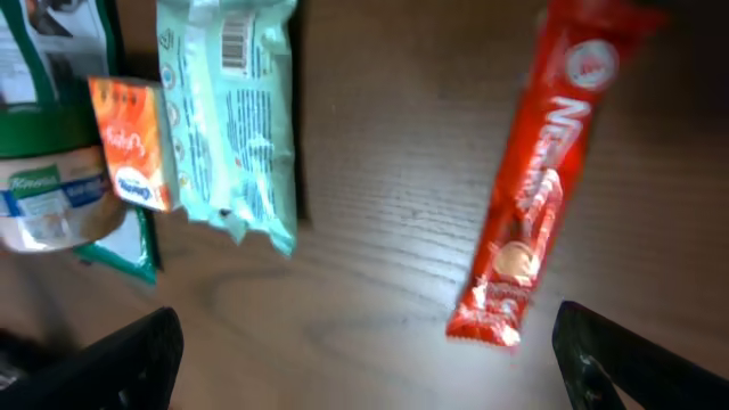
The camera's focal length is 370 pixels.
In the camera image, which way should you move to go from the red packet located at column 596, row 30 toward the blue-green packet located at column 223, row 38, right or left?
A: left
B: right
A
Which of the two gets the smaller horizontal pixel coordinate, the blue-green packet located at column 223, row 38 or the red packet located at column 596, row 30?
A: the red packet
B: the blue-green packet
B
